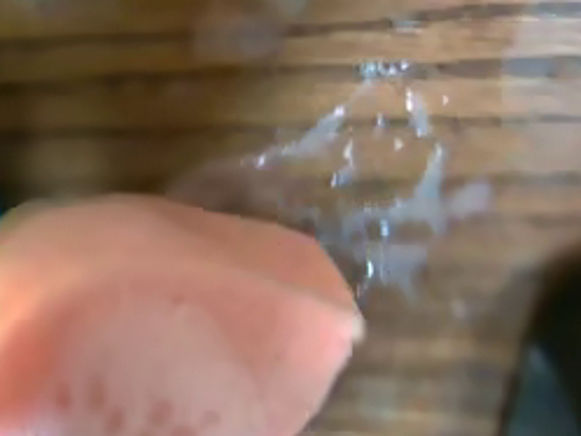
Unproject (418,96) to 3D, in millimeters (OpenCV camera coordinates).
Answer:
(19, -19, 124)

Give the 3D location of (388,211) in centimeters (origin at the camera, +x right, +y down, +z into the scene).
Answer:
(1.5, -0.1, 13.3)

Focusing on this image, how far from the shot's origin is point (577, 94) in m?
0.127

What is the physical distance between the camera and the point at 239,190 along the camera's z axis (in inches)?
5.00

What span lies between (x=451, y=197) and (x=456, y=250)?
0.010m

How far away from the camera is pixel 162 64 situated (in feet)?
0.379

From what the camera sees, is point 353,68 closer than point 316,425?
Yes

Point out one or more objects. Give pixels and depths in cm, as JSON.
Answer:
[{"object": "sponge", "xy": [141, 346], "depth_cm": 7.4}]

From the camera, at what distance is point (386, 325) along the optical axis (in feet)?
0.472

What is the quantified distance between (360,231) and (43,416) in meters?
0.073

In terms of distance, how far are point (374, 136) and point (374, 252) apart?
0.022 m

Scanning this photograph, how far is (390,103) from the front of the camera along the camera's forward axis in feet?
0.406

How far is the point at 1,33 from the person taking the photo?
10.9cm

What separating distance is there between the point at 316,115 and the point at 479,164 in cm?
2.8

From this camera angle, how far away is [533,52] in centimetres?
12.3

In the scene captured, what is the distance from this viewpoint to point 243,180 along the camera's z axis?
126mm

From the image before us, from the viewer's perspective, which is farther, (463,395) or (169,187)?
(463,395)

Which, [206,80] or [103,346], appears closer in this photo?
[103,346]
